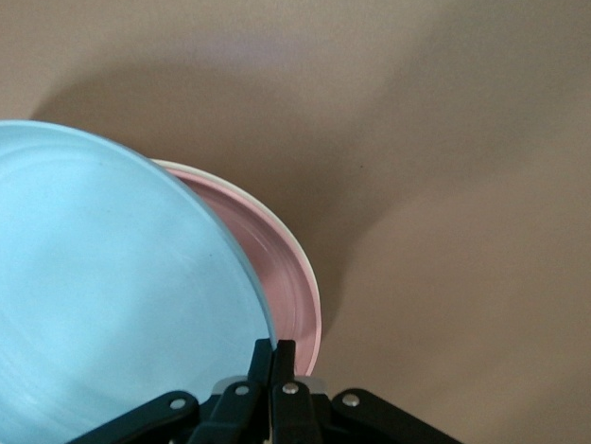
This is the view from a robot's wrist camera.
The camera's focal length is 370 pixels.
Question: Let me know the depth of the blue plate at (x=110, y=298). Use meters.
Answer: Its depth is about 0.187 m.

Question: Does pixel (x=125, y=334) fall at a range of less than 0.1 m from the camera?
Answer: no

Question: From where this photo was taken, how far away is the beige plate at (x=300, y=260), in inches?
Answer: Around 8.2 in.

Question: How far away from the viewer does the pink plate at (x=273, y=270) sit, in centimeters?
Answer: The camera is 21.9 cm from the pink plate at (x=273, y=270).

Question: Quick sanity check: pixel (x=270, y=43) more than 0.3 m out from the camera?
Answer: no

